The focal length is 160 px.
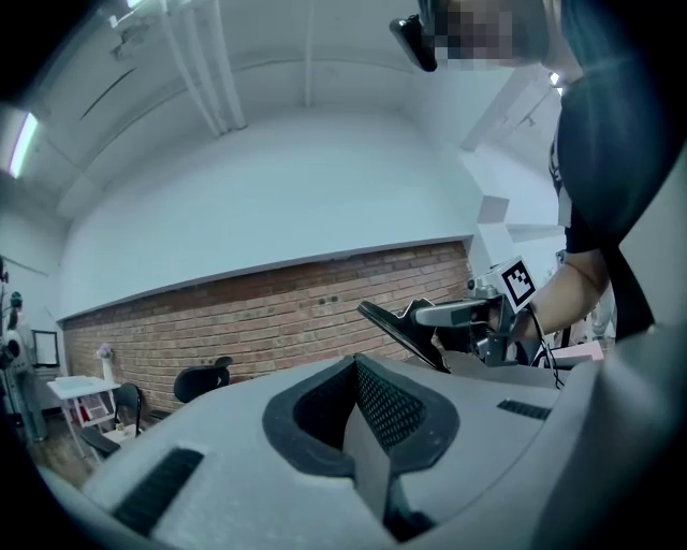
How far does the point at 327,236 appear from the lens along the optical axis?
82.1 centimetres

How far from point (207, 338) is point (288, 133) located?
153.4 centimetres

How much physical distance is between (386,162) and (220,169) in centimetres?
118.8

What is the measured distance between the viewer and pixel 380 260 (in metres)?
0.970

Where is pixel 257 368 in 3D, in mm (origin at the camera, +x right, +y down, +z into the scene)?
(-484, 510, 734)

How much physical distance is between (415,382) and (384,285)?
2.908ft

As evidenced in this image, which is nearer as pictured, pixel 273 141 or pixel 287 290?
pixel 287 290

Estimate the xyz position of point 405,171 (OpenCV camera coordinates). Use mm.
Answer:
(418, -744, 1020)

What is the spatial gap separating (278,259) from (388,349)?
2.492 feet

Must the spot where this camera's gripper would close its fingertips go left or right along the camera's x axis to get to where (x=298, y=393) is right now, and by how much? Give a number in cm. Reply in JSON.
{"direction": "left", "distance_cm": 3.0}

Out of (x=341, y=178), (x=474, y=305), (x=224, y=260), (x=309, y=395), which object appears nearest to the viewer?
(x=309, y=395)

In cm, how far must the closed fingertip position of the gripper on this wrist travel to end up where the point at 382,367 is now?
2.6

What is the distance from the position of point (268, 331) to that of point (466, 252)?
1421 millimetres

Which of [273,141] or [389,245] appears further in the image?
[273,141]

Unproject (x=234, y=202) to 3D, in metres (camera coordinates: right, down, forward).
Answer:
(-0.666, -0.426, 0.801)

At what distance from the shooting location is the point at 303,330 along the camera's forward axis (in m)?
0.821

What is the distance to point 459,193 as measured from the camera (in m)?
0.965

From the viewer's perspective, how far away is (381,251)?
3.227 ft

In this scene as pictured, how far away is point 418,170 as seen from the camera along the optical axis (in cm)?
104.3

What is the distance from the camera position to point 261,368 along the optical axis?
0.738 metres

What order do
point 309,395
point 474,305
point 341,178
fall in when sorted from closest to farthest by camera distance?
1. point 309,395
2. point 474,305
3. point 341,178

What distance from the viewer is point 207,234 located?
736mm

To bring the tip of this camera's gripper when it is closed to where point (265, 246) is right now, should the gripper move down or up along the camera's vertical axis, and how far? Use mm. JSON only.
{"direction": "up", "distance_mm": 195}

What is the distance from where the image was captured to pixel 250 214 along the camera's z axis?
2.615 ft

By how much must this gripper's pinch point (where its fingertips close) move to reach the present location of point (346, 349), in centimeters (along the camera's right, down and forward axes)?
(-1.4, 35.2, 71.4)

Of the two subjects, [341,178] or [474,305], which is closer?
[474,305]

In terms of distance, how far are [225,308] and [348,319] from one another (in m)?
0.700
